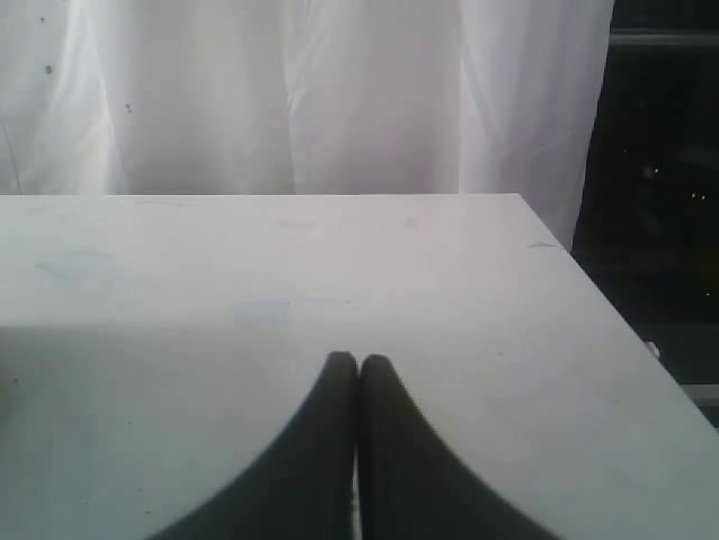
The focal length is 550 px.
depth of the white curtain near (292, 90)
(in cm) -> approx. 72 cm
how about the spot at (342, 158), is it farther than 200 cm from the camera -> no
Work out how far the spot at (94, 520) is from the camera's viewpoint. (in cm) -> approx. 31 cm
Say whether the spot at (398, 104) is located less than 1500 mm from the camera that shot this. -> yes
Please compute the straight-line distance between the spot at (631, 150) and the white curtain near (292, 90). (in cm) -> approx. 135 cm
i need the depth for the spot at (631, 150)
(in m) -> approx. 1.69 m
